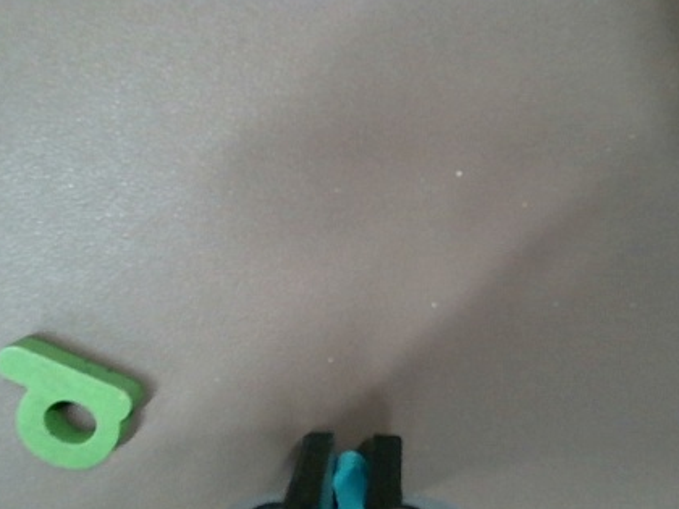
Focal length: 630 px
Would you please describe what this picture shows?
A gripper at the bottom edge has a teal object between its fingers, above a plain greyish-brown surface with a green letter-shaped piece lying on the left.
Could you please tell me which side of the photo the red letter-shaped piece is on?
It's on the left, but it's green, not red.
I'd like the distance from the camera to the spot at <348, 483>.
152 millimeters
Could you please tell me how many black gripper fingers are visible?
Two black fingers.
